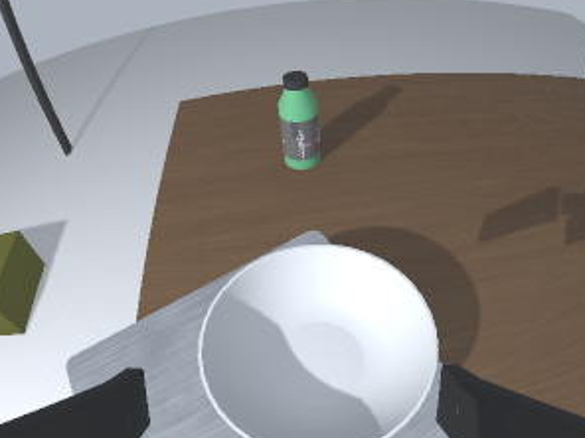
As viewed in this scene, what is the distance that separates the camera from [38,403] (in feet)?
3.481

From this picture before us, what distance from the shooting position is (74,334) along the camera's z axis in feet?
4.142

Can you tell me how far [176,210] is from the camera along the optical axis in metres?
0.480

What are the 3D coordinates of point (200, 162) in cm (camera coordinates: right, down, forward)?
(-13.4, -8.3, 54.6)

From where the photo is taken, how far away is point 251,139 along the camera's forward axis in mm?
575

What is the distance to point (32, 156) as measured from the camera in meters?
2.232

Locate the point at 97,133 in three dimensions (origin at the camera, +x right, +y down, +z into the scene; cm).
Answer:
(-129.0, -58.5, 229.4)

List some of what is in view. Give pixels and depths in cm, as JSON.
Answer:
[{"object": "bowl", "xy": [317, 352], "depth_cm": 32.8}, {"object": "bottle", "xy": [299, 121], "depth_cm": 45.8}]

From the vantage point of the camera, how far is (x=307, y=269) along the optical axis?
0.357 metres

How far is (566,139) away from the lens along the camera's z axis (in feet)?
1.750

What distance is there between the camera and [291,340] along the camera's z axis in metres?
0.338
